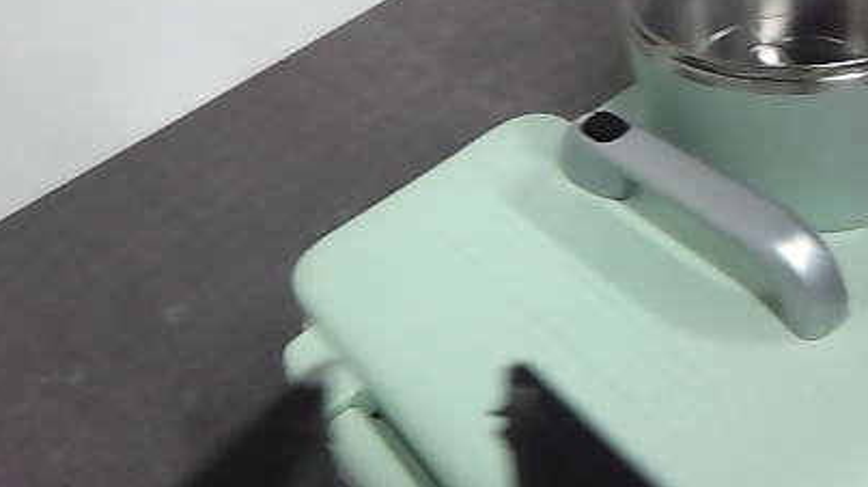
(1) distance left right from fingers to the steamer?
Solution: right: 160 mm
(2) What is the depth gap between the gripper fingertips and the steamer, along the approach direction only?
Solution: 268 mm
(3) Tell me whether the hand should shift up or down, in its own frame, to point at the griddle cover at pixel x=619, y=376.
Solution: down
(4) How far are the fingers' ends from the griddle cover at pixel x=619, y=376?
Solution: 261 mm
